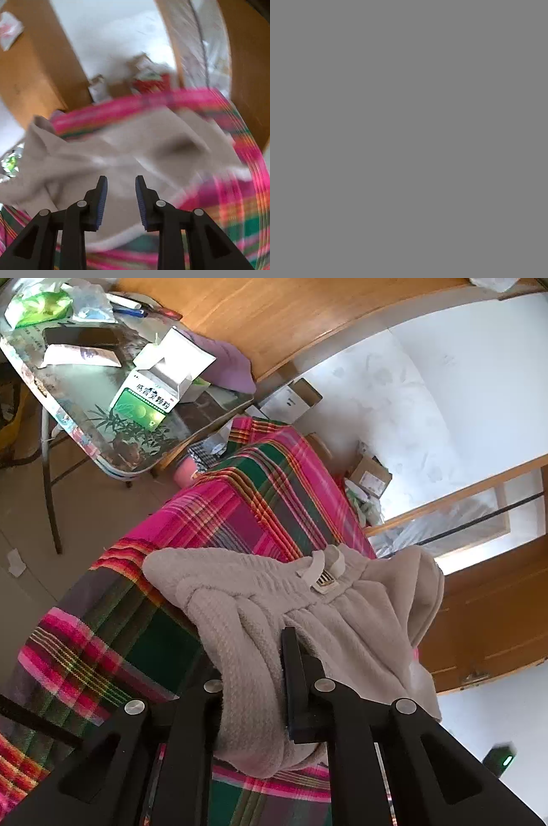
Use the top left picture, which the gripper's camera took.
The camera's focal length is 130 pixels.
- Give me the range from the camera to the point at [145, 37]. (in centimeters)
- 95.8 centimeters.
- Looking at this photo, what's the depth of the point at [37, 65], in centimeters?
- 63.1 centimeters.
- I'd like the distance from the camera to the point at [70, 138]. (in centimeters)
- 38.2 centimeters.
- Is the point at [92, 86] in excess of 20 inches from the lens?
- Yes.
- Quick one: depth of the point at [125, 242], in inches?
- 5.3 inches.
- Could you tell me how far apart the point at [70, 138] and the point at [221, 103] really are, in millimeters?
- 492 millimeters.
